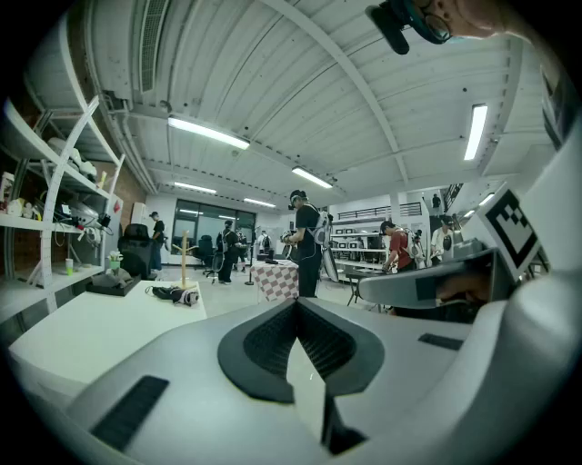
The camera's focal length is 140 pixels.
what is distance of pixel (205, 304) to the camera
It's about 1.87 m away.
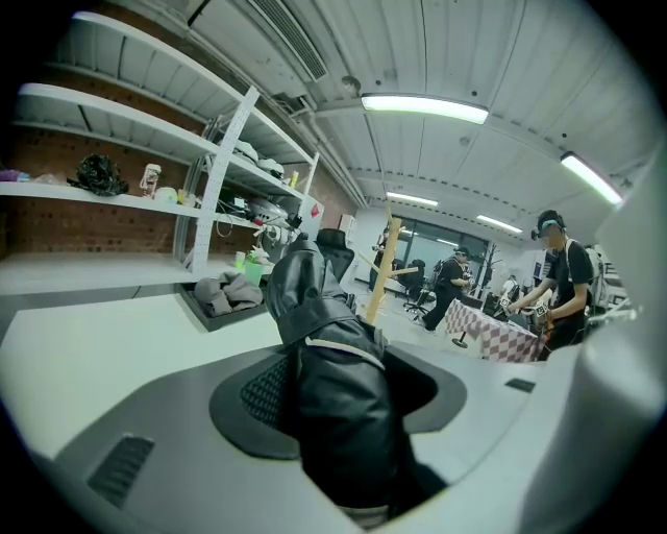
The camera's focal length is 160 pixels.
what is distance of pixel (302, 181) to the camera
It's about 1.67 m away.
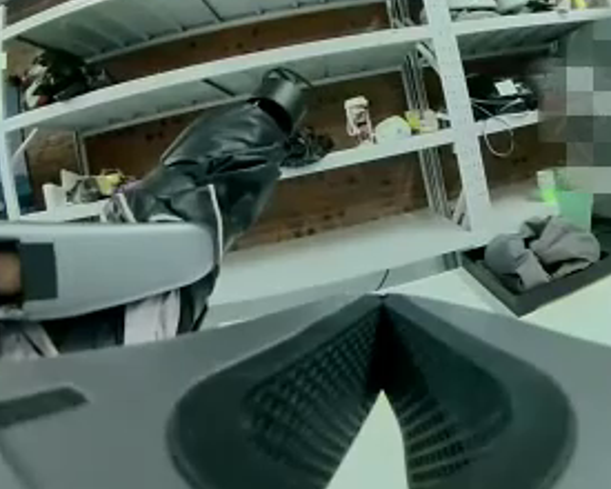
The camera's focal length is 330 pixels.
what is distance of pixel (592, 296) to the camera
It's about 0.39 m away.
